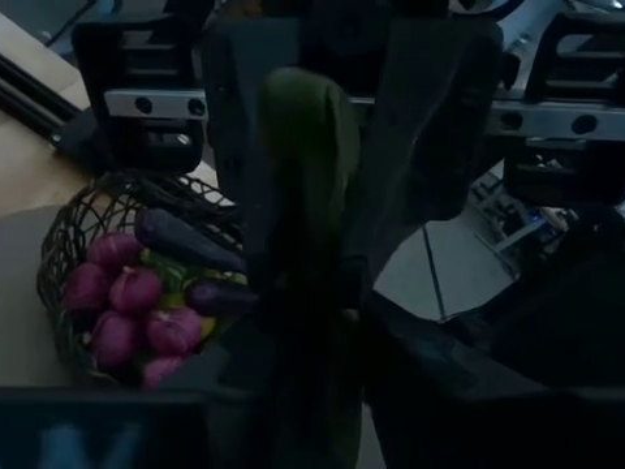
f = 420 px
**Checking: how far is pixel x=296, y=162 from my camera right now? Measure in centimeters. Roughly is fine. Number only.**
8

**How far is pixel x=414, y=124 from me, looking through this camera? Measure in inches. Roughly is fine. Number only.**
4

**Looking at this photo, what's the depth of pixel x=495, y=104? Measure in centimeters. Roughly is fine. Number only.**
14

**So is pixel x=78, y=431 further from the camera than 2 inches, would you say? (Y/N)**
N

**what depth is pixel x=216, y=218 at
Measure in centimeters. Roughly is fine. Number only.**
57

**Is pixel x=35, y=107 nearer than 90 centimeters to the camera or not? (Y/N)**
Y

